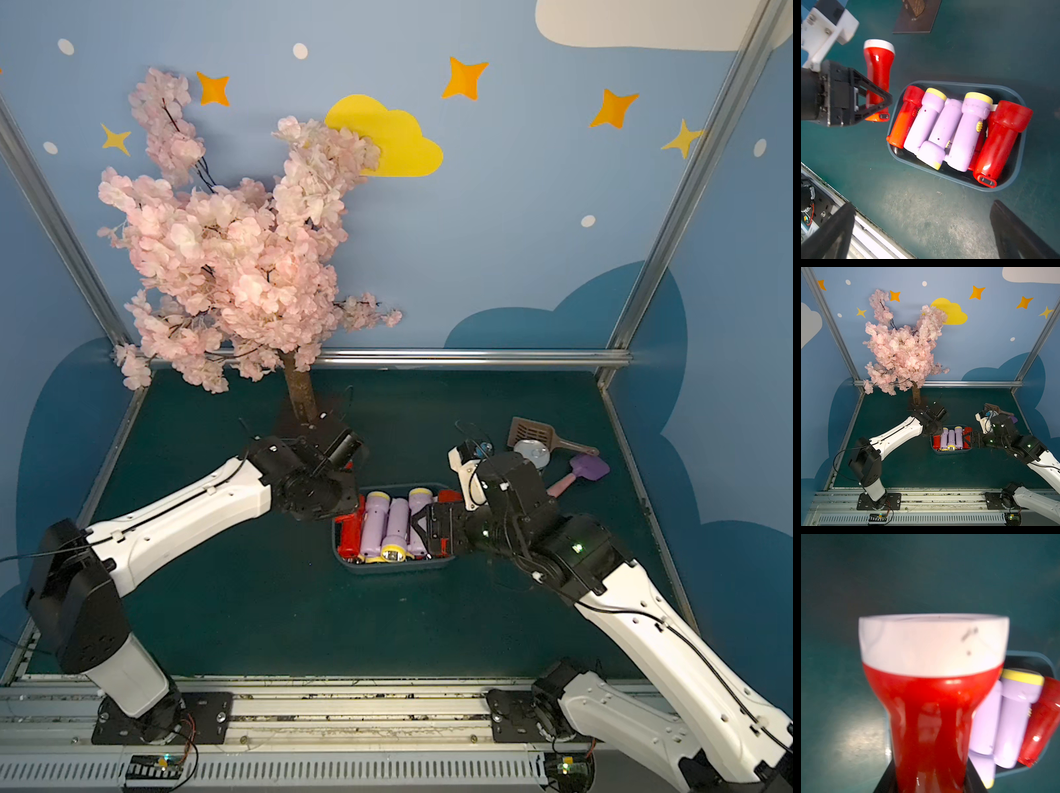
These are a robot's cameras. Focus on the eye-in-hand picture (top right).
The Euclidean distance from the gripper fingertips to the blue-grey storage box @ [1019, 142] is 20.7cm.
